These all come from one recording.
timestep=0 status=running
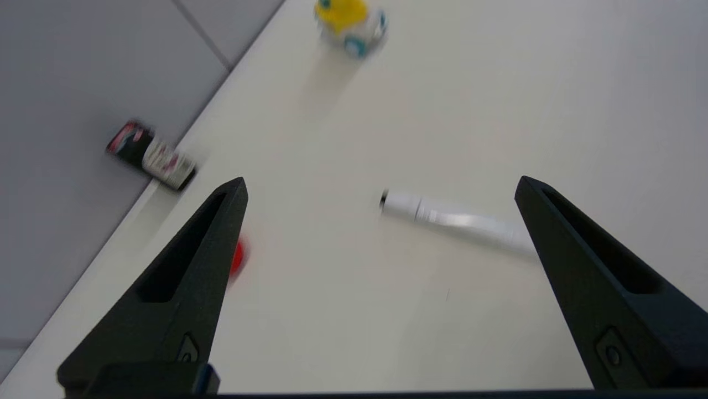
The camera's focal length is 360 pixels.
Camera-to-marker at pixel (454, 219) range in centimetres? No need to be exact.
31 cm or so.

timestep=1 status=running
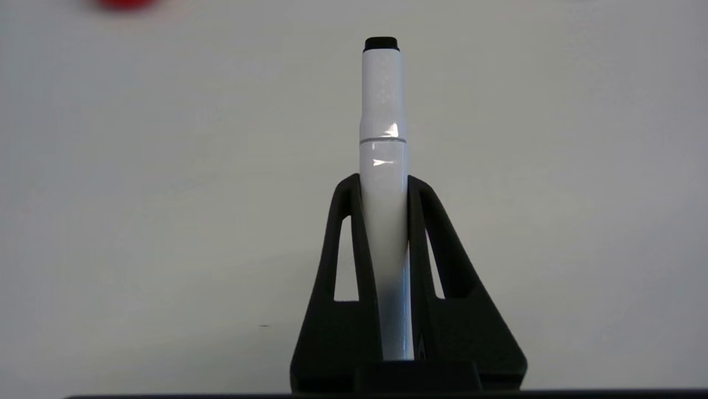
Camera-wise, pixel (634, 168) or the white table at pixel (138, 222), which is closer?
Looks like the white table at pixel (138, 222).

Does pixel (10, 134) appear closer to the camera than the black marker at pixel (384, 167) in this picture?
nope

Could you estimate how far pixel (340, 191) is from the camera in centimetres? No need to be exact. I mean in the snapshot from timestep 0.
Close to 37 cm.

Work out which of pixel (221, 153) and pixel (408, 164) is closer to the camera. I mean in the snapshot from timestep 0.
Pixel (408, 164), it seems.

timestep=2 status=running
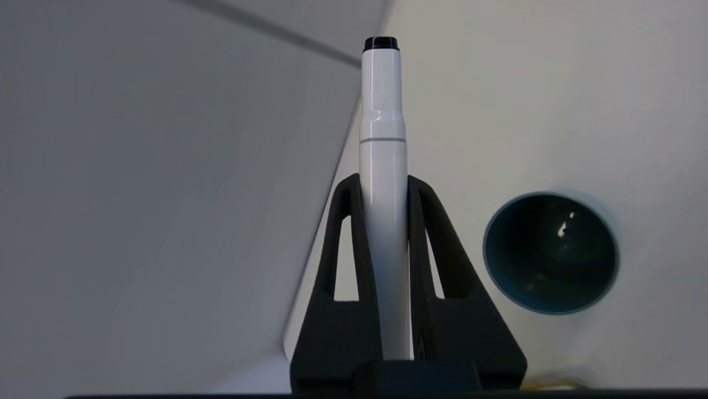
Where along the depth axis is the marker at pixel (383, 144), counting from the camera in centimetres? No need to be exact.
I'd estimate 11 cm.

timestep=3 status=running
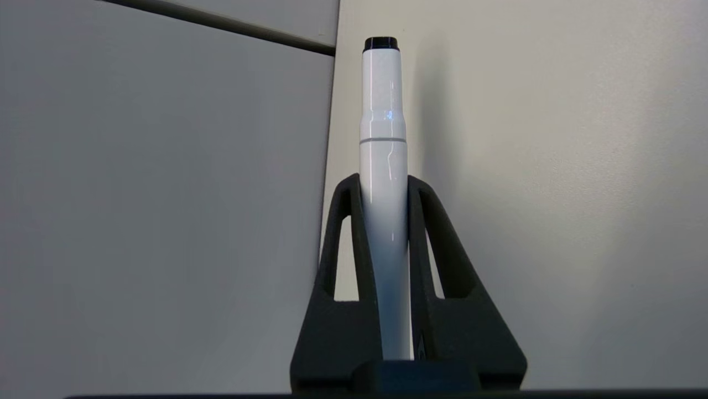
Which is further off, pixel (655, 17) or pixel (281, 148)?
Pixel (281, 148) is further away.

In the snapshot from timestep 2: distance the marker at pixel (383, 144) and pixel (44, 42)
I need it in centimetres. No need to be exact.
Just about 25 cm.

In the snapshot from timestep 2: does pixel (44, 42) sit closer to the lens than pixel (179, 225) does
yep

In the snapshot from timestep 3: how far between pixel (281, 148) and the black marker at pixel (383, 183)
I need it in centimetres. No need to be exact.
Straight line: 11 cm.

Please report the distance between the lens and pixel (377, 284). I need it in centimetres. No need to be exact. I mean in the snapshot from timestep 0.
About 31 cm.

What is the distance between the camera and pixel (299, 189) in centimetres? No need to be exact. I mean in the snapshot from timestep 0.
Close to 38 cm.

